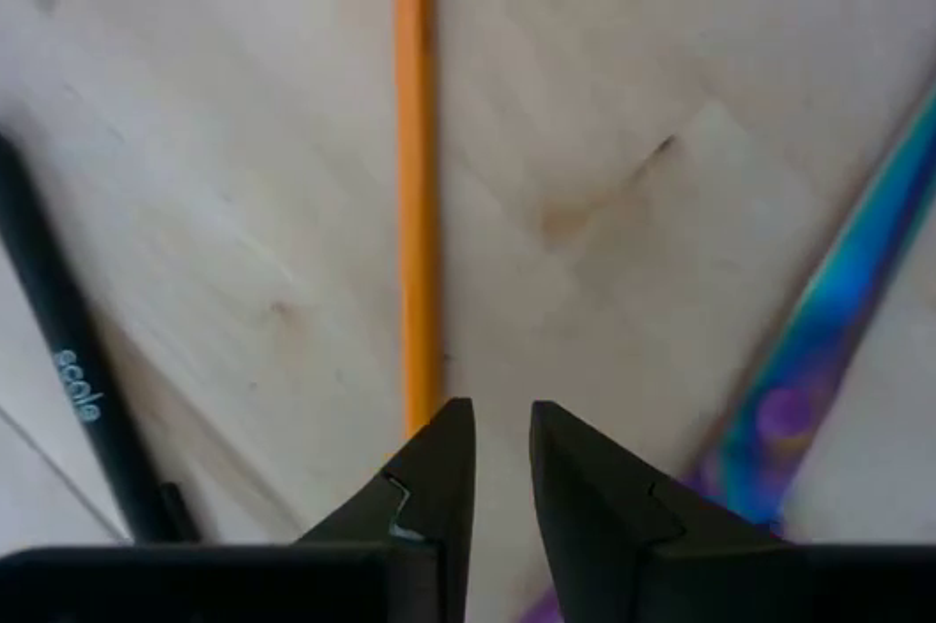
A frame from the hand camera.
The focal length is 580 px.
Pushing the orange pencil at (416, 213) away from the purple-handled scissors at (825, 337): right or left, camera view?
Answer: left
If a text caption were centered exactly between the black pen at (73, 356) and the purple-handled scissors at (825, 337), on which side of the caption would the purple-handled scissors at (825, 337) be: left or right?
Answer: right
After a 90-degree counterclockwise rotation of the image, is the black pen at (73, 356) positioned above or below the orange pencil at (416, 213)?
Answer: below
